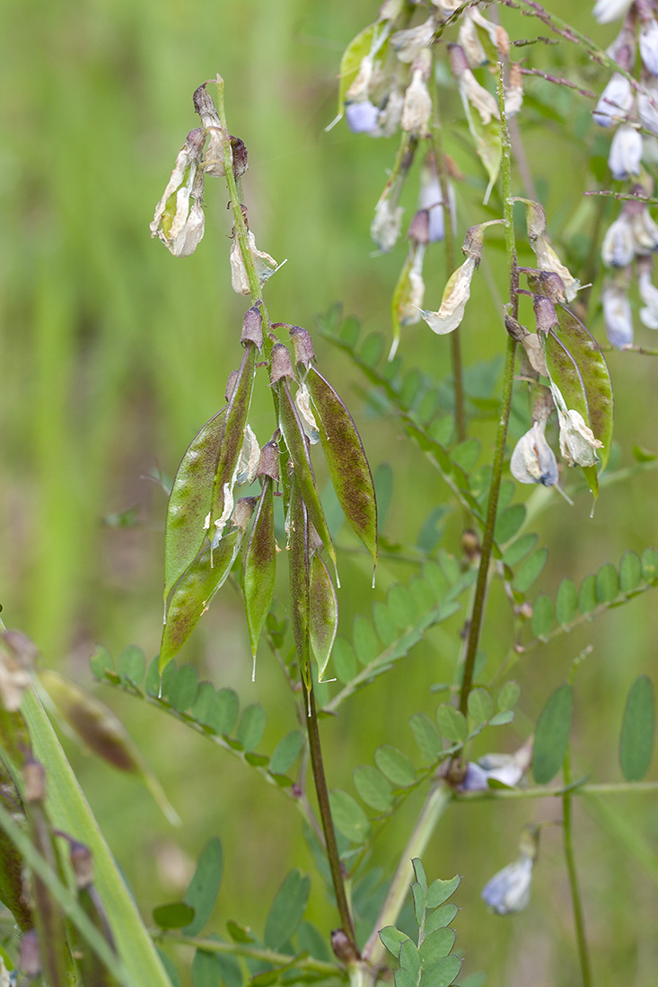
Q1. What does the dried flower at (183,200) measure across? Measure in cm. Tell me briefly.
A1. About 0.5 centimetres across.

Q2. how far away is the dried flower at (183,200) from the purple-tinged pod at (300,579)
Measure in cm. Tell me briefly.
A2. Roughly 5.2 centimetres.

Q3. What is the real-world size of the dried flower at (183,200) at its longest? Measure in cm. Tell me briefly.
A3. Looks like 1.7 centimetres.

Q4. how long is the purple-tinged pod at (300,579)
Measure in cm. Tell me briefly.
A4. Approximately 2.7 centimetres.

